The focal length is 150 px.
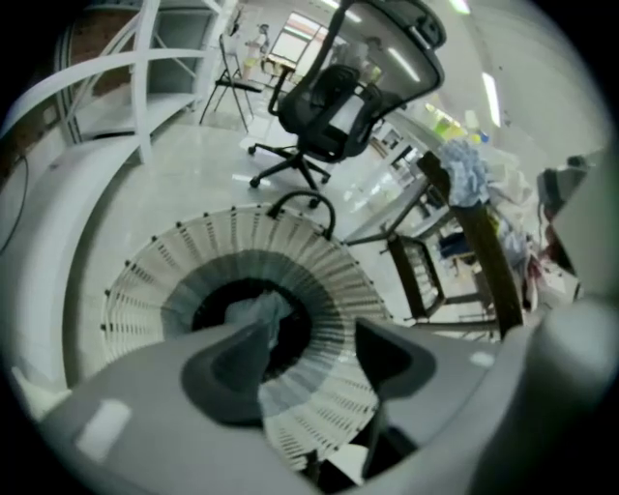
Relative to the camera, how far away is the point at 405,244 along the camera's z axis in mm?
549

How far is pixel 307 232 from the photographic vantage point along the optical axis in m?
0.27

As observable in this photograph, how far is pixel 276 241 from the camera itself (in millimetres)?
283

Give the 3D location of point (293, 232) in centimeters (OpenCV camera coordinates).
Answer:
(-3.1, -2.8, 26.9)

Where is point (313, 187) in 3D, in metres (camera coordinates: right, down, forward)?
(0.022, -0.382, 0.882)

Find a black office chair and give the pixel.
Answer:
(338,98)

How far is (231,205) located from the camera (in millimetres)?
640

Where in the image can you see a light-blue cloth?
(256, 316)

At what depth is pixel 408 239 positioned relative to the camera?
1.878ft

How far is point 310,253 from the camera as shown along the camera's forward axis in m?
0.29

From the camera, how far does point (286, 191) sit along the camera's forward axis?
2.879ft

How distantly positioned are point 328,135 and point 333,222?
1.916ft

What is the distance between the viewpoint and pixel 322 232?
0.26 meters
